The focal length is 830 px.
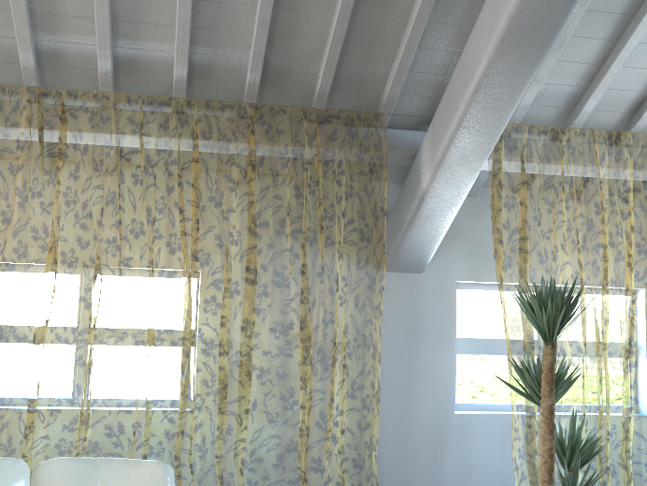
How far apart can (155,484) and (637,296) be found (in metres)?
10.1

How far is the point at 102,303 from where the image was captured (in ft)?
33.0

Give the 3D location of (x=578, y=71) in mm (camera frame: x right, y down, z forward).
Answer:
(1563, -1050, 5047)

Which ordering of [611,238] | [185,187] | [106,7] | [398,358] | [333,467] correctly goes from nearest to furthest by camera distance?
[106,7]
[398,358]
[333,467]
[185,187]
[611,238]

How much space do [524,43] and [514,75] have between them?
225 millimetres

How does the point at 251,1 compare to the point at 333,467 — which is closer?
the point at 251,1

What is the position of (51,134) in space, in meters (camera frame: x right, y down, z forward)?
(-3.45, -1.38, 10.48)

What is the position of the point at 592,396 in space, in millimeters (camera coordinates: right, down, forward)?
(3644, 2074, 11360)

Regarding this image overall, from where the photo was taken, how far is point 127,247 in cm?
1028

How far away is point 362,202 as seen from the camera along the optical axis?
11.1m

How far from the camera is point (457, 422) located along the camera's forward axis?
5.89 m

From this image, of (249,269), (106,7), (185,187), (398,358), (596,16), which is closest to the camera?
(106,7)

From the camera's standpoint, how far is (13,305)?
10262mm

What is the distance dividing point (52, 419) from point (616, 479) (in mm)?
7169

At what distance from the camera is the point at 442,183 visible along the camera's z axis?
498 cm

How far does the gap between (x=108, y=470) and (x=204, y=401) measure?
7.39 metres

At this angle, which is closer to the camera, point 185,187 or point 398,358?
point 398,358

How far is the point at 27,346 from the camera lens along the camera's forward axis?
10180 millimetres

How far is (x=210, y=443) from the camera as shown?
33.2ft

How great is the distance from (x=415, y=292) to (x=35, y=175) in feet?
21.5

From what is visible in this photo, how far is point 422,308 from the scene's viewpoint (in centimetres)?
591

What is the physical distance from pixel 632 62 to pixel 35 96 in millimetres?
7893

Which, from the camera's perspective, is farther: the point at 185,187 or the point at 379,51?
the point at 185,187
